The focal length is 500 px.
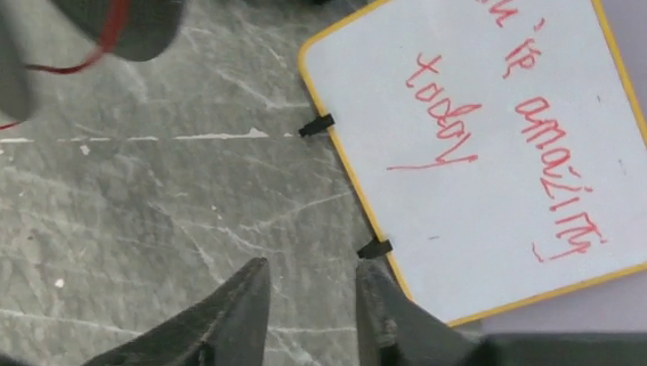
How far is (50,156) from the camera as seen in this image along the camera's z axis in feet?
1.337

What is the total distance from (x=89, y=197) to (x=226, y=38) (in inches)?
8.41

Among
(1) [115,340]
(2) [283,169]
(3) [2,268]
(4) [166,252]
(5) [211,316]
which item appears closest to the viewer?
(5) [211,316]

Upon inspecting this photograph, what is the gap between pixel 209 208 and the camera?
473mm

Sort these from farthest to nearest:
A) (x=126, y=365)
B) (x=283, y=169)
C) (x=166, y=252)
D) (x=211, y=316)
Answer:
(x=283, y=169) > (x=166, y=252) > (x=211, y=316) > (x=126, y=365)

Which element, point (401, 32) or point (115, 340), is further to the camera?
point (401, 32)

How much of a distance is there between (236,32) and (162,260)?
24.8cm

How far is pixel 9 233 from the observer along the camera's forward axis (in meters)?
0.381

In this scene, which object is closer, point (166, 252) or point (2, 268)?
point (2, 268)

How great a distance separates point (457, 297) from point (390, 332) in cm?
48.3

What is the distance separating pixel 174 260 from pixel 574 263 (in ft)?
1.292

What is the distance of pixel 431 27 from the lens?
488 mm

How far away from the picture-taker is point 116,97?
0.446 metres

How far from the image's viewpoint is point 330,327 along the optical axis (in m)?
0.520

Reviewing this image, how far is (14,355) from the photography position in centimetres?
36.6

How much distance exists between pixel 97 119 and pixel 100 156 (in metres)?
0.033

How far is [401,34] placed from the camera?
1.631ft

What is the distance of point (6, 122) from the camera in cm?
39.5

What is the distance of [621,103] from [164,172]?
1.393 ft

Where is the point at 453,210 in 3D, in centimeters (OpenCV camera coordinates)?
(13.7, 2.9, 52.0)

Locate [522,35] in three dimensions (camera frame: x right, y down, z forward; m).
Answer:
(0.186, -0.137, 0.466)

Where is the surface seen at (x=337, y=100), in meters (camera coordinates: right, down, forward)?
(0.014, -0.086, 0.530)
